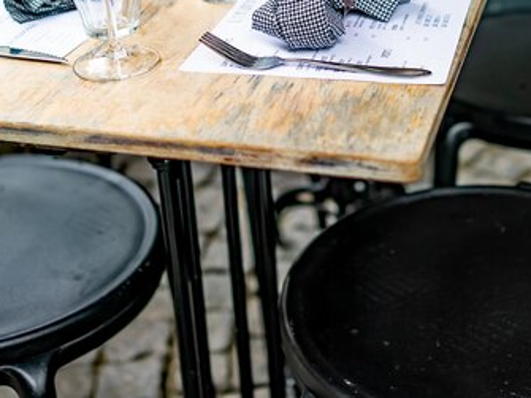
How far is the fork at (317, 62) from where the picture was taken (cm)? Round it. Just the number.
136

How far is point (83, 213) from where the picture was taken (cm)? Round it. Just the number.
165

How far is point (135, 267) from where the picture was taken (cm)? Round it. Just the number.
155

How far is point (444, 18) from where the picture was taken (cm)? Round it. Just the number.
145

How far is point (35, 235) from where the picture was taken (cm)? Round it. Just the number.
161

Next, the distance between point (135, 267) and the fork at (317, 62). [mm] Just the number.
319

